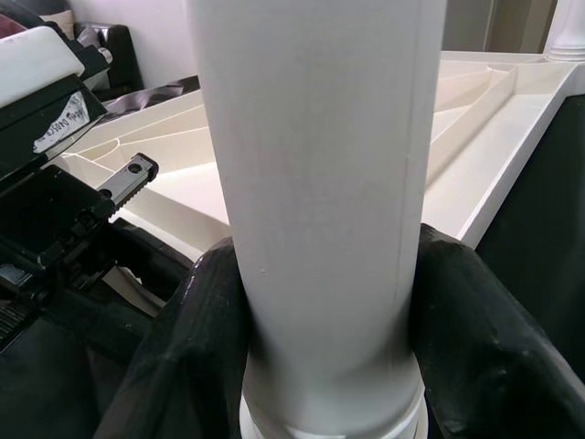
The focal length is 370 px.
Q: What's the camera's distance to pixel (345, 77) in cm?
A: 5.3 cm or so.
Q: What's the z-distance of pixel (39, 163) from the camera in cm?
A: Roughly 9.9 cm from the viewpoint.
Q: Pixel (356, 294) closer than 13 cm to the lens?
A: yes
Q: Determine whether pixel (310, 268) is positioned at a distance of less than 3 cm from the camera.
A: no
Q: How far is pixel (394, 333) from where the picture was taken in cm?
A: 7.0 cm from the camera.
Q: Would pixel (221, 154) be farther from the viewpoint than pixel (272, 420)?
A: no
Q: I need the actual distance from pixel (394, 333) to pixel (345, 77), not the on-screen one. (Unit: cm)
A: Straight line: 4.7 cm.
